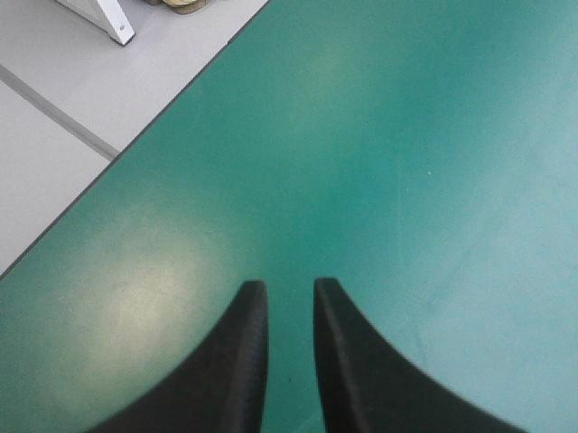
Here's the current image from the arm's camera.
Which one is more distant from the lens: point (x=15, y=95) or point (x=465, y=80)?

point (x=15, y=95)

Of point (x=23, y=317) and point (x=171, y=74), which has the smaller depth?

point (x=23, y=317)

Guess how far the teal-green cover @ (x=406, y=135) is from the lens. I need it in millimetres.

262

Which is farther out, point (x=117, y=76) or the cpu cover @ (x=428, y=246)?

not in view

